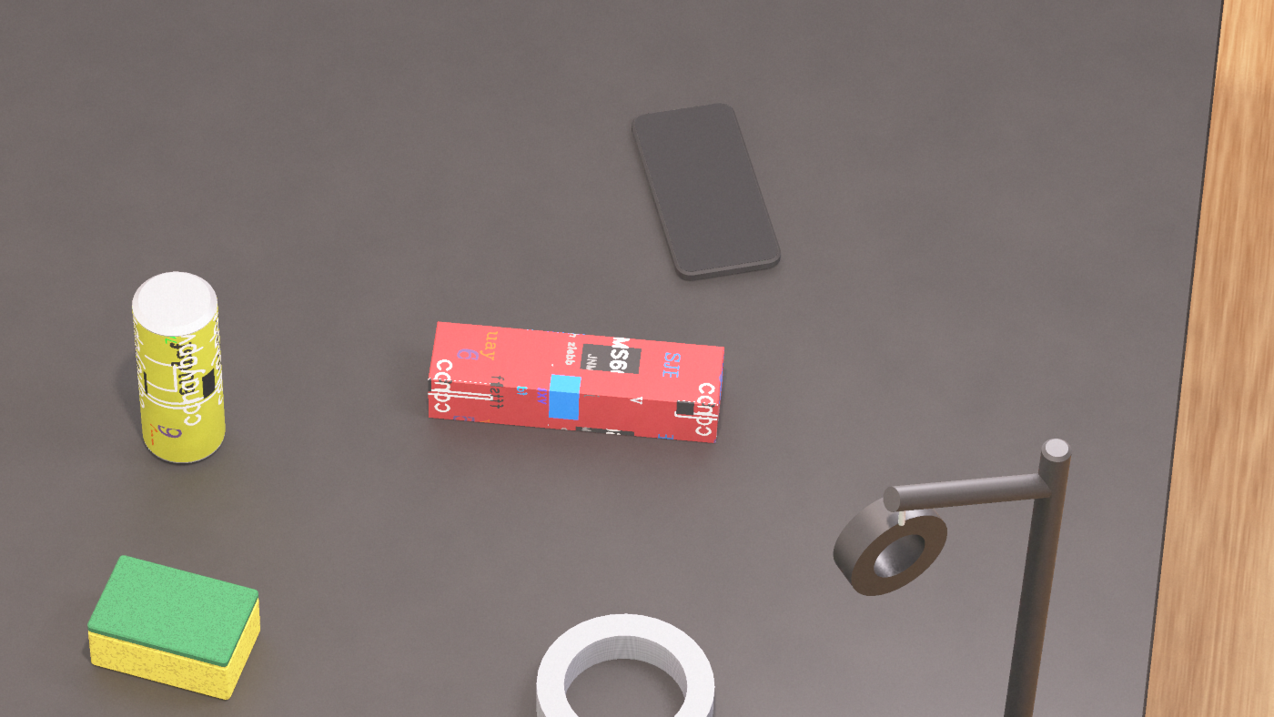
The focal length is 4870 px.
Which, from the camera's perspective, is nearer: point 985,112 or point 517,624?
point 517,624

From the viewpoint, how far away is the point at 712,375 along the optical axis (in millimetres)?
3132

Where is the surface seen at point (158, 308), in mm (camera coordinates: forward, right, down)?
(3032, -298, -31)

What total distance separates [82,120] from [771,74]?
0.474 m

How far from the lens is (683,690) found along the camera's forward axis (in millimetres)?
3011

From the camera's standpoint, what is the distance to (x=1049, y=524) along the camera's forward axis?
104.22 inches

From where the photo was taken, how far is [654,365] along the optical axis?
313.6cm

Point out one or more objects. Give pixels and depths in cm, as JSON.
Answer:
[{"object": "sponge", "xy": [174, 627], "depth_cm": 298.9}, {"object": "can", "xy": [179, 367], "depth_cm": 304.6}]

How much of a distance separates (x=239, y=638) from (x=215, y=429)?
0.177 meters

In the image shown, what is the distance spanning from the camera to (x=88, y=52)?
3356 mm

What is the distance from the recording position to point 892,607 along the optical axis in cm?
306.4

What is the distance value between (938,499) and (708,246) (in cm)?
69.8

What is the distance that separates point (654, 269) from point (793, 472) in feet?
0.634

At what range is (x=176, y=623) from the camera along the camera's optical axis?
299.1 cm

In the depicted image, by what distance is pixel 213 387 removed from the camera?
10.104ft

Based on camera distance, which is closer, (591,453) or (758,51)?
(591,453)

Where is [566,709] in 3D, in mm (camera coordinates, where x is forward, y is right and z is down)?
(2977, -43, 215)
